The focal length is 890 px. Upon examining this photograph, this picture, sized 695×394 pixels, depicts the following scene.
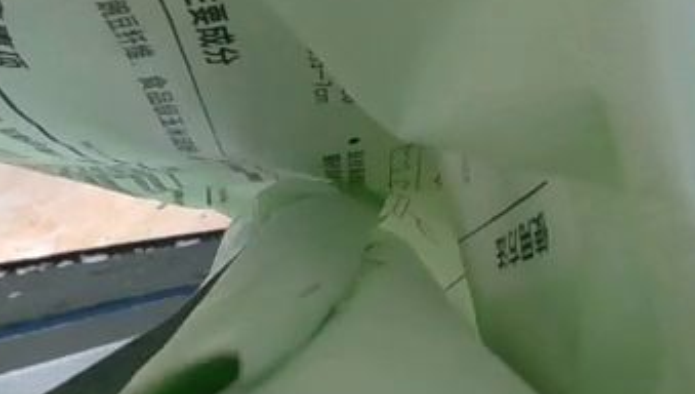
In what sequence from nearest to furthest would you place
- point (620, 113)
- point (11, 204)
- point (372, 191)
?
point (620, 113), point (372, 191), point (11, 204)

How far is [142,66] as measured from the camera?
10.8 centimetres

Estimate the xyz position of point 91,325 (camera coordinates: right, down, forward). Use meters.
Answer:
(-0.144, 0.072, 0.514)

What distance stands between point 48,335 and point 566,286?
451mm

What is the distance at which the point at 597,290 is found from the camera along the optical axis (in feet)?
0.244

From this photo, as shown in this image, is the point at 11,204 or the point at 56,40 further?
the point at 11,204

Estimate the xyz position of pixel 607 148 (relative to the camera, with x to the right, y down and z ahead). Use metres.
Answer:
(0.022, -0.004, 0.073)

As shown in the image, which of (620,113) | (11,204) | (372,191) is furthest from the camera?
(11,204)

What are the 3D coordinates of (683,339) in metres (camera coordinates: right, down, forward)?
(0.026, 0.011, 0.067)

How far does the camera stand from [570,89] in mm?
75

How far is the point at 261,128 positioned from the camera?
0.106 m

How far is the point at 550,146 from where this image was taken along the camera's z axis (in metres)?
0.077

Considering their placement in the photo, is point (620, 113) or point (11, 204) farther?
point (11, 204)

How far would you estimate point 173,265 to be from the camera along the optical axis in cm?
50.8

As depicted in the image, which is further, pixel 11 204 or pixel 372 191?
pixel 11 204

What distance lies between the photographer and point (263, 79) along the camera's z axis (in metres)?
0.102

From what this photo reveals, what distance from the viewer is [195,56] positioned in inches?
4.11

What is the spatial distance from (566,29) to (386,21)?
0.83 inches

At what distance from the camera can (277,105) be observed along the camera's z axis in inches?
4.06
